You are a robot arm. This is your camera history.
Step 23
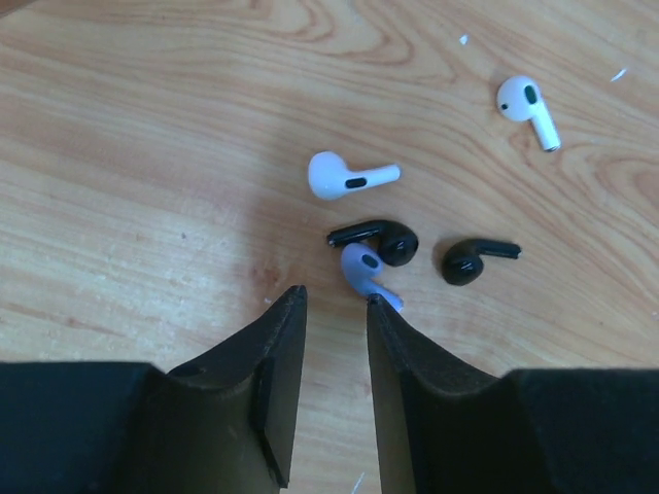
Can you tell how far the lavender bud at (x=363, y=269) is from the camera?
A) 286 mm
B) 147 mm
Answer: B)
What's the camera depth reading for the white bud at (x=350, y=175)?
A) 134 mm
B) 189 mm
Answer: A)
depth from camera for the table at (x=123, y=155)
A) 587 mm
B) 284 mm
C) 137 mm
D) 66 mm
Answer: C)
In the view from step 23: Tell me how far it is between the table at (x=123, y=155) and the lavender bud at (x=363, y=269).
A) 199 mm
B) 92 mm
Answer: B)
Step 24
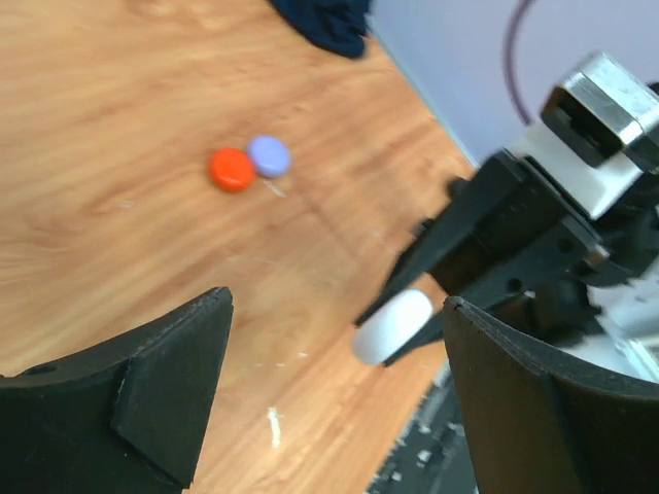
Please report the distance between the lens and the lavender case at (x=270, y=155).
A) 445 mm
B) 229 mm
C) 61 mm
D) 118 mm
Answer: A)
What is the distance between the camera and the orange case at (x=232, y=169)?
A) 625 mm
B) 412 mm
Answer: B)
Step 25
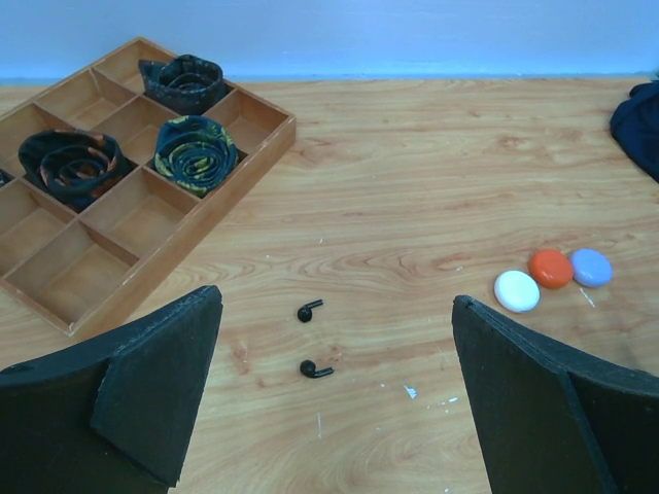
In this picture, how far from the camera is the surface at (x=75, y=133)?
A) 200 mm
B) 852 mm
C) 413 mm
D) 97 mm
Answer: C)
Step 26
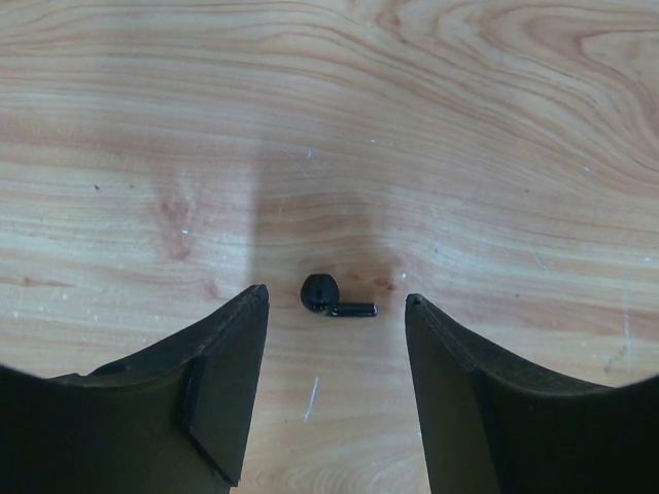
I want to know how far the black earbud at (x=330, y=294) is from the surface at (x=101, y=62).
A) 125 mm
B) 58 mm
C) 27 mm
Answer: A)
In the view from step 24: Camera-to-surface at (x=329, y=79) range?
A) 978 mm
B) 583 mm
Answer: B)
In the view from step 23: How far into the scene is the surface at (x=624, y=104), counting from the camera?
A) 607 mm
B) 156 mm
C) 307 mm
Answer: B)
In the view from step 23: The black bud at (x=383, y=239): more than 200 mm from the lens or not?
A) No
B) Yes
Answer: A)
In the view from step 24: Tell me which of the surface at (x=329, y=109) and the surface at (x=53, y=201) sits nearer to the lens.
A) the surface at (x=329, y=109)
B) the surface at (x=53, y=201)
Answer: B)
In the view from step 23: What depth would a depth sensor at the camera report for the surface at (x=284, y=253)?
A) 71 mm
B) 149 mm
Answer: B)
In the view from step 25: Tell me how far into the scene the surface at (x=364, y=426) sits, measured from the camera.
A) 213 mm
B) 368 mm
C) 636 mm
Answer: B)
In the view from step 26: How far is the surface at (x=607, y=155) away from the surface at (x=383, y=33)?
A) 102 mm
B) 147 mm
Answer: A)
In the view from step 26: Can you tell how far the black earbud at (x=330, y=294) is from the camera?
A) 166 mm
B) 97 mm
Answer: A)
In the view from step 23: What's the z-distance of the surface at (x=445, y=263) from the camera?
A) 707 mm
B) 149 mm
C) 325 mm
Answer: B)
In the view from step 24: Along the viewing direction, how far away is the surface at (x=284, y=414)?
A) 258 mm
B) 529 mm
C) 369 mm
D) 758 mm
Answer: C)
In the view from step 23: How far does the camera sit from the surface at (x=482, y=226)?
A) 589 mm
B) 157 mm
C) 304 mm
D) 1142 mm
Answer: B)
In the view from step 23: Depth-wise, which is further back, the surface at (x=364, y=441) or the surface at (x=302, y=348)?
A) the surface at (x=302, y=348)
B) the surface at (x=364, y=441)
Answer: B)
